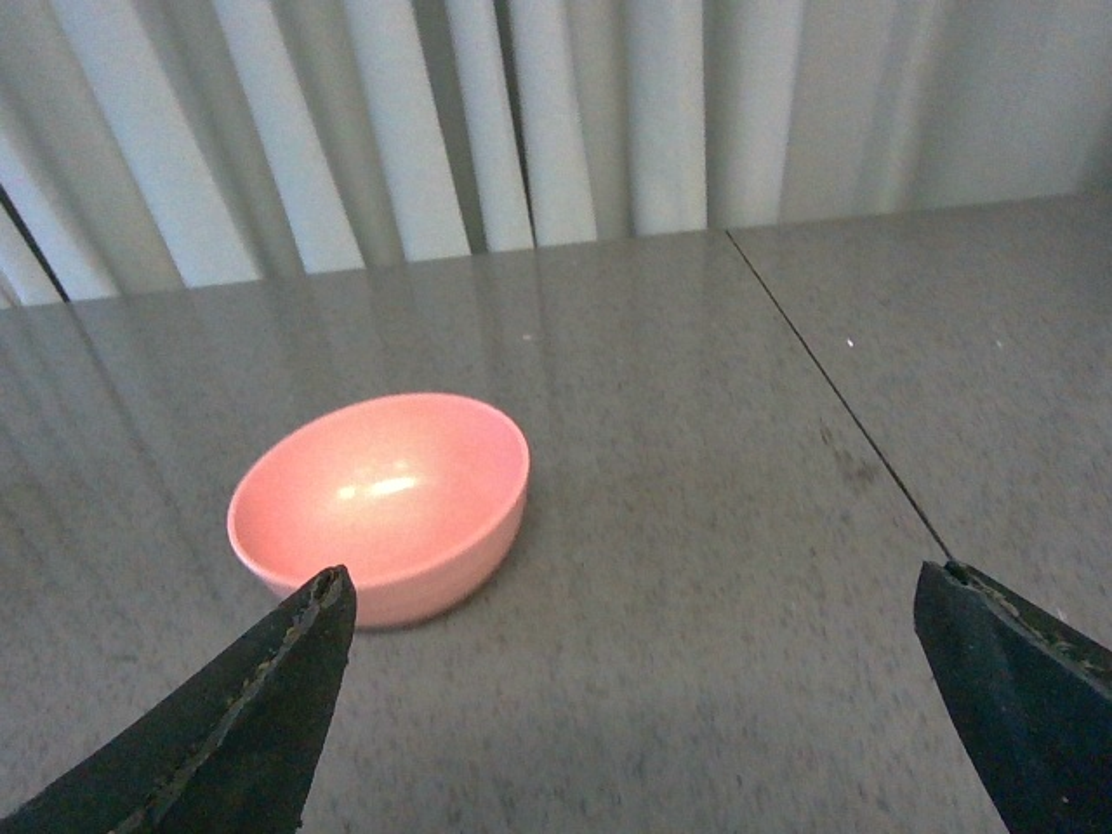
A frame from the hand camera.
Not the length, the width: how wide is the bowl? Around 12.8 centimeters.
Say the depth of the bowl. Around 37.6 centimeters.
